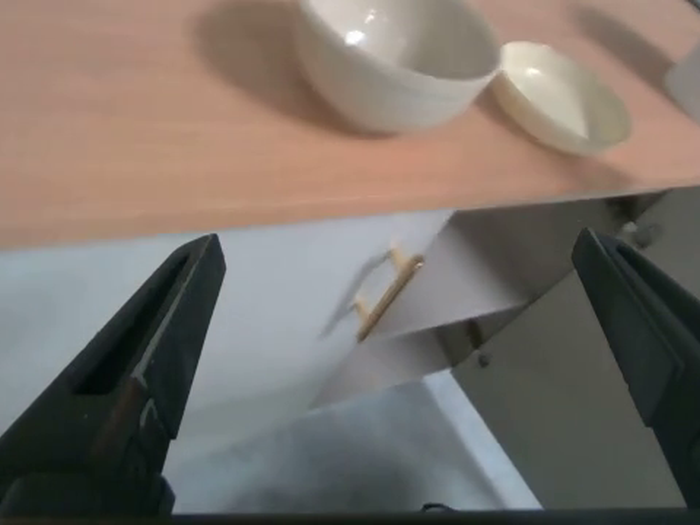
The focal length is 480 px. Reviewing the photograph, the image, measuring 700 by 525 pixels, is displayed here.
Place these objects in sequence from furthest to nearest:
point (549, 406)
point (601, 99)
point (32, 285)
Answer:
point (549, 406), point (601, 99), point (32, 285)

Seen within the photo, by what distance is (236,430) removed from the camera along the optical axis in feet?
2.45

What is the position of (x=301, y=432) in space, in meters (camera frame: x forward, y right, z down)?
(0.971, -0.100, 0.348)

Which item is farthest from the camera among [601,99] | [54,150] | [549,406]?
[549,406]

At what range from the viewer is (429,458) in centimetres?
102.4

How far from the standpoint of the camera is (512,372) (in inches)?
34.68

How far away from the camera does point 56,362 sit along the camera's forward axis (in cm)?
34.7

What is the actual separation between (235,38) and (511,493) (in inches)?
42.30

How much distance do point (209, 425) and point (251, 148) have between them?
1.698 feet

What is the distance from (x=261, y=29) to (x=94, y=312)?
0.719 feet

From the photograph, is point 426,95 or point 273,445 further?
point 273,445

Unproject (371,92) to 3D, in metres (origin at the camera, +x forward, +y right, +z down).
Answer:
(0.273, 0.012, -0.097)

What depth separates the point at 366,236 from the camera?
356 millimetres

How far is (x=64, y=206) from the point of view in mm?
194

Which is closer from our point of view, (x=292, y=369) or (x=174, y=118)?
(x=174, y=118)

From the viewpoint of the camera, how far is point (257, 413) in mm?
695

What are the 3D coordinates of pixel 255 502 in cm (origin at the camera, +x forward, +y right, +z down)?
(87.3, -17.4, 44.3)

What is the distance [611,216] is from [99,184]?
659 millimetres

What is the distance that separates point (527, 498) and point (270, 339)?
875 millimetres

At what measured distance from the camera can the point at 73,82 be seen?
0.23m

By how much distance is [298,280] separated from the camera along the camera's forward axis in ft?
1.24

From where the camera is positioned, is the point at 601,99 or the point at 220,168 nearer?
the point at 220,168

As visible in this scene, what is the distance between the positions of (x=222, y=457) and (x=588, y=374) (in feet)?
2.19
